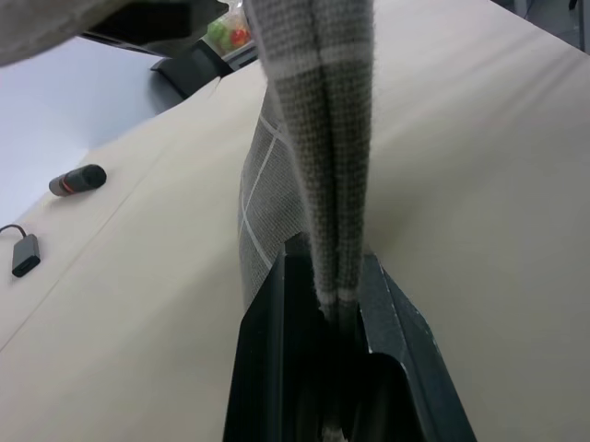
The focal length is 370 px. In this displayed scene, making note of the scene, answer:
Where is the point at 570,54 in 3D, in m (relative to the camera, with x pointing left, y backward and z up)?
(-0.178, -0.231, 0.109)

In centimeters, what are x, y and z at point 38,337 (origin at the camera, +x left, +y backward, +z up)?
(19.9, -27.9, -9.0)

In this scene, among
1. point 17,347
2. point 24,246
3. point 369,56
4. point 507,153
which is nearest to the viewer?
point 369,56

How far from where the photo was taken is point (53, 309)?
30.1 centimetres

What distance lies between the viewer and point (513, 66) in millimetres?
249

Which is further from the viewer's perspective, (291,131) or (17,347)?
(17,347)

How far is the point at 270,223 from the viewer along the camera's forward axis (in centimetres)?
11.6

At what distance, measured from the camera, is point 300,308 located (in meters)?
0.062

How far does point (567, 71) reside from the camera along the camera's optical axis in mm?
216

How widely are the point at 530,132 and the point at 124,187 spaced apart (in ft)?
1.509

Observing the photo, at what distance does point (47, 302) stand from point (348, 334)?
34.6 cm

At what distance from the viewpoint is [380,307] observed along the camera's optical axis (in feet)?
0.208

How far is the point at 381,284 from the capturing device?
0.068m

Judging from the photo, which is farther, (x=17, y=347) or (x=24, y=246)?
(x=24, y=246)

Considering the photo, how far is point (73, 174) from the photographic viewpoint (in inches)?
20.98

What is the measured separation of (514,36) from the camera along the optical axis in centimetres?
28.6

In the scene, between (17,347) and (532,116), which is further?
(17,347)

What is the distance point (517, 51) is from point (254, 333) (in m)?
0.304

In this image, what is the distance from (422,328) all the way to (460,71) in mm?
278

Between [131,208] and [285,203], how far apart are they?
345 mm

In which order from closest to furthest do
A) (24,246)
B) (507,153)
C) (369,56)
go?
(369,56), (507,153), (24,246)

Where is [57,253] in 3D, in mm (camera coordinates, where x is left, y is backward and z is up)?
(268, -407, -36)

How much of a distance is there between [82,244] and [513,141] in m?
0.406
